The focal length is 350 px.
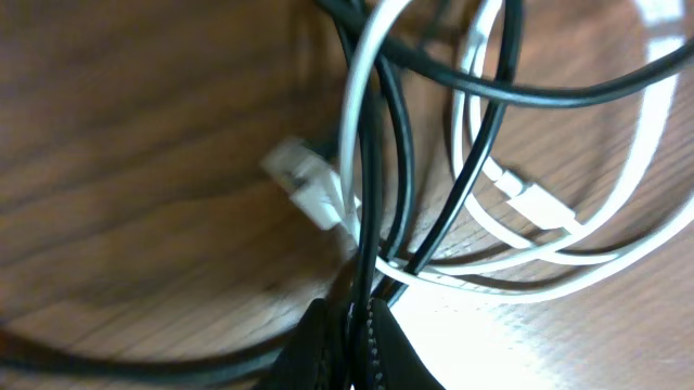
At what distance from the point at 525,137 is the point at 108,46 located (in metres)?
0.115

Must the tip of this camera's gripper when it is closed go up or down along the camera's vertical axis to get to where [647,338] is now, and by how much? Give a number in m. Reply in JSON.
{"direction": "down", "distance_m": 0.019}

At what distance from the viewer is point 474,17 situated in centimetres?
9.6

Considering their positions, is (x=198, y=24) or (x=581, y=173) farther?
(x=581, y=173)

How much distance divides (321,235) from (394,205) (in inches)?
0.89

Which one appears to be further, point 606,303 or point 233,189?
point 606,303

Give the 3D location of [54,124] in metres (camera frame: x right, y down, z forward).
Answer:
(-0.073, -0.018, 0.086)

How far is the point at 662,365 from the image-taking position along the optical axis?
13.2 centimetres

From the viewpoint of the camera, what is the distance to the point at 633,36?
104 millimetres

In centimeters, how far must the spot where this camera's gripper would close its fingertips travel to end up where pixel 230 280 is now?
3.5

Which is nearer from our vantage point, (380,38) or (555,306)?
(380,38)

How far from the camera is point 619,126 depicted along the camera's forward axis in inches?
4.31

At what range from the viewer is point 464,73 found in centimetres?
7.9

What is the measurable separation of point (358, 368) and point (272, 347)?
34 mm

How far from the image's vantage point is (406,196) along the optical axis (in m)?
0.097

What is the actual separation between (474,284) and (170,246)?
0.092m

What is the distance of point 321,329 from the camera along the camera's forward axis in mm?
74

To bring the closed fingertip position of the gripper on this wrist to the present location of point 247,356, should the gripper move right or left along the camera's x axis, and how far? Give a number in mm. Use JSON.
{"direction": "left", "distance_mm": 30}

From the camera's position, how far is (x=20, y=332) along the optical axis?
9.5cm

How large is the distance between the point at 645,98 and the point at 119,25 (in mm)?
151

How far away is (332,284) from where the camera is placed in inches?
4.16

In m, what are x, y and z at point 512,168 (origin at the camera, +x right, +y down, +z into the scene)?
(0.050, -0.008, 0.107)

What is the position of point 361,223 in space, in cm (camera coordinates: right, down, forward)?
(0.3, 0.7, 9.1)

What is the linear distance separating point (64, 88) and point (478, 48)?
4.17 inches

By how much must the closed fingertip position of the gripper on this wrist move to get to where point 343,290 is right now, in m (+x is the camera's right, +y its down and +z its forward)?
(-0.001, -0.005, 0.011)
